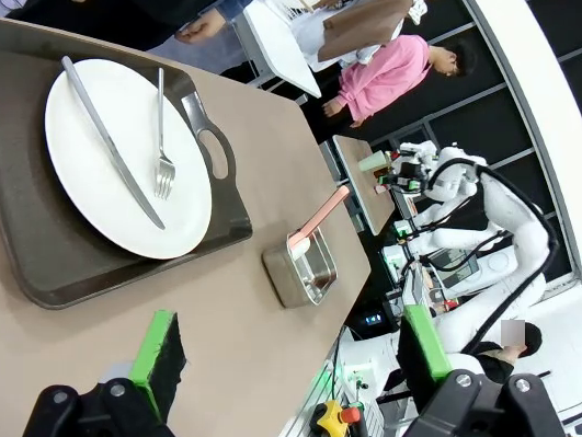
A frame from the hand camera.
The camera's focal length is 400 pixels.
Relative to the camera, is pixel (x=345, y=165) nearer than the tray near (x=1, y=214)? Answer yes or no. no
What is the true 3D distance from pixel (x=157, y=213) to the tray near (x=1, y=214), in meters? 0.198 meters
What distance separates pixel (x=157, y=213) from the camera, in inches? 17.5 inches
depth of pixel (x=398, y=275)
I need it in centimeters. 217.7 centimeters
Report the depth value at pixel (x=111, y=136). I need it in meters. 0.413 meters
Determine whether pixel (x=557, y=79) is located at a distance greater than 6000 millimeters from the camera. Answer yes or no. no
